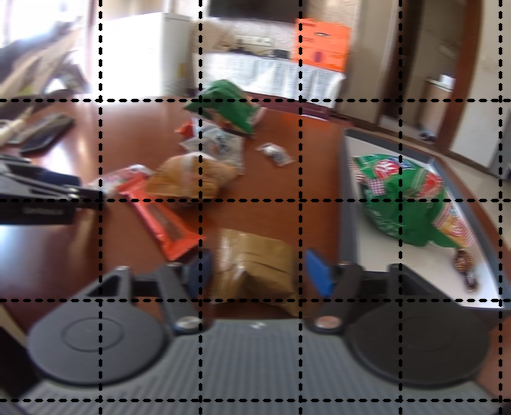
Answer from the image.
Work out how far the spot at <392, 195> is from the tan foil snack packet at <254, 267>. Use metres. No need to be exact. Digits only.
0.13

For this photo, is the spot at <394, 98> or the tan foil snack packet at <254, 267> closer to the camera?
tan foil snack packet at <254, 267>

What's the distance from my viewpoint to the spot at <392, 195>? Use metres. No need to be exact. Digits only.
0.17

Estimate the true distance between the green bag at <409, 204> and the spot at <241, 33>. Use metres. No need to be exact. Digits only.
2.45

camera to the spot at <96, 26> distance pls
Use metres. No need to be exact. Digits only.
1.44

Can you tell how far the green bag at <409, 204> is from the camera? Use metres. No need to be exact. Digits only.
0.18

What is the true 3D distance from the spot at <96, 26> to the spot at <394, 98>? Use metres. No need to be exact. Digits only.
4.10

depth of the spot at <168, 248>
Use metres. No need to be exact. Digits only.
0.17

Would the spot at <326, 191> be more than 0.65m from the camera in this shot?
no

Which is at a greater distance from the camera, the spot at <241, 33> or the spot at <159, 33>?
spot at <241, 33>

